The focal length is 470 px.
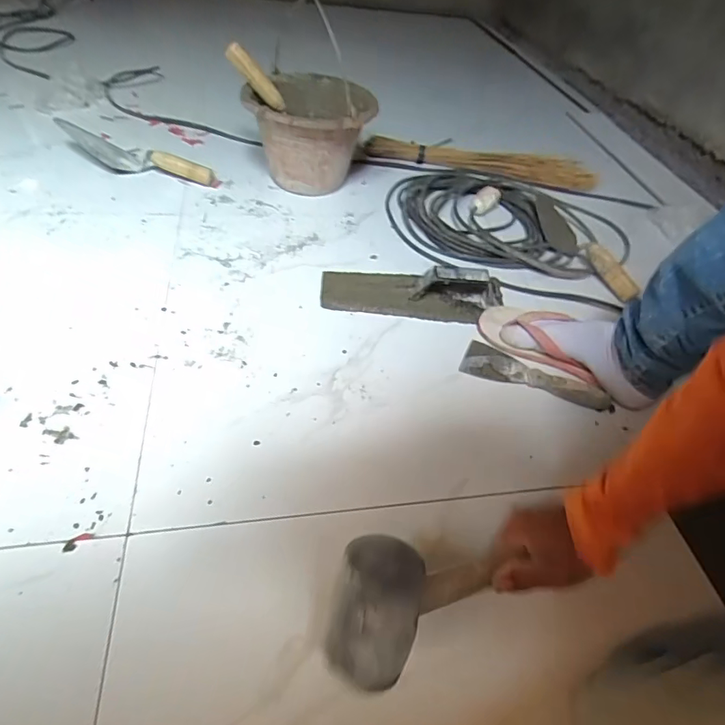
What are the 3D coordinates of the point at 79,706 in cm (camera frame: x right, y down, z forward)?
(-23.1, 28.1, 38.2)

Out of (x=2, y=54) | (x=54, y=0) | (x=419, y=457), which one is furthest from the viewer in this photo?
(x=54, y=0)

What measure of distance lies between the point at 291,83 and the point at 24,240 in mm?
585

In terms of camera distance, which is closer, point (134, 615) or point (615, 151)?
point (134, 615)

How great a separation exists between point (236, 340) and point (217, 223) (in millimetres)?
316

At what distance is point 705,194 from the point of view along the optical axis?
132.1cm

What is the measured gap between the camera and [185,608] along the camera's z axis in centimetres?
42.6

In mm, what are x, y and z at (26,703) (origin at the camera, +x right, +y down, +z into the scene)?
(-272, 276, 377)

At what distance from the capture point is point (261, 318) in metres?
0.702

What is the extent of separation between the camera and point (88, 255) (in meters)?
0.767

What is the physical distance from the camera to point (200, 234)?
84.5cm

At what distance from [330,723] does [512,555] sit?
202mm

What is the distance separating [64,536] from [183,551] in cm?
12.0

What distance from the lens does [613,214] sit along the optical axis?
3.557ft

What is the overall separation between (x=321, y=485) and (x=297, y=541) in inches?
2.67

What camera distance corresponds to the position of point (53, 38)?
162.0cm

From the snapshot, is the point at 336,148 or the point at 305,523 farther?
the point at 336,148

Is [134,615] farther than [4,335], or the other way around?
[4,335]

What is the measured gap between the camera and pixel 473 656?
44.2cm

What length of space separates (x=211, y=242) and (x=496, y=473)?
2.023 ft

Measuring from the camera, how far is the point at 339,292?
75.5 centimetres

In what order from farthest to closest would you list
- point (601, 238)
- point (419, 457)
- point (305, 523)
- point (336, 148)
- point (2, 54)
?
point (2, 54) → point (601, 238) → point (336, 148) → point (419, 457) → point (305, 523)

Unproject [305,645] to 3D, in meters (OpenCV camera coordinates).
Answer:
(-0.051, 0.256, 0.422)
